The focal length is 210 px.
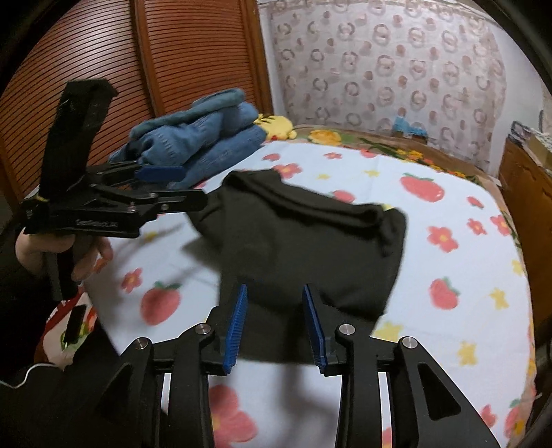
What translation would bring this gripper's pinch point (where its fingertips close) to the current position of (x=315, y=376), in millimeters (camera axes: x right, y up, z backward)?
(32, -70, -13)

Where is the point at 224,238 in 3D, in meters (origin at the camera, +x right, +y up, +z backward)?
(-0.051, 0.001, -0.224)

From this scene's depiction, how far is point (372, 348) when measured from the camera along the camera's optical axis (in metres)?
0.067

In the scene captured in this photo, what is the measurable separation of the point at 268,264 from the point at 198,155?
0.863 ft

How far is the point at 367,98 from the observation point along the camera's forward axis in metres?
1.540

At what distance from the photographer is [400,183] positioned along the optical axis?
313 millimetres

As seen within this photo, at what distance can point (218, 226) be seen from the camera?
235 millimetres

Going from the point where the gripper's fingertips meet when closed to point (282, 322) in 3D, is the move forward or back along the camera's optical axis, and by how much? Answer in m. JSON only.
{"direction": "forward", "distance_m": 0.042}

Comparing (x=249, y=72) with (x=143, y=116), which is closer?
(x=143, y=116)

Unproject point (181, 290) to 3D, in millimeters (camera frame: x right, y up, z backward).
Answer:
(-99, -56, -219)

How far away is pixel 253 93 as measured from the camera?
44.77 inches

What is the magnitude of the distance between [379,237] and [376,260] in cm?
3.3

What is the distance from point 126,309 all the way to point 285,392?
0.195 m

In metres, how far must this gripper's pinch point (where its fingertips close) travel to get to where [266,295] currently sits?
0.053

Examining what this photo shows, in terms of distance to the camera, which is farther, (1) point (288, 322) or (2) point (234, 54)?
(2) point (234, 54)

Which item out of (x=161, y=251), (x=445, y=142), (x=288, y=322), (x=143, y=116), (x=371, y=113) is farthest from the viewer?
(x=371, y=113)

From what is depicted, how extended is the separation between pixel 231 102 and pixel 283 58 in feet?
6.837

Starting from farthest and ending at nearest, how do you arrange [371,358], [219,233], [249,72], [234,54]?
[249,72], [234,54], [219,233], [371,358]

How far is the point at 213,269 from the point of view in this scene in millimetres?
236

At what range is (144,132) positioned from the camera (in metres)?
0.272

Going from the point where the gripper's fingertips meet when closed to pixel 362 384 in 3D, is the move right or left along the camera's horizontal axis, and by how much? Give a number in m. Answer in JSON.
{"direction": "right", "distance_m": 0.027}

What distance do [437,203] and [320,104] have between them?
206.0cm

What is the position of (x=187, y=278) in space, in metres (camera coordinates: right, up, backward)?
(-0.097, -0.044, -0.231)

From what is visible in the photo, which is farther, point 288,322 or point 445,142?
point 445,142

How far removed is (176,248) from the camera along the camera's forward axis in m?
0.271

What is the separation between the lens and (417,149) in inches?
40.52

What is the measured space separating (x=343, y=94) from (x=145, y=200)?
7.064ft
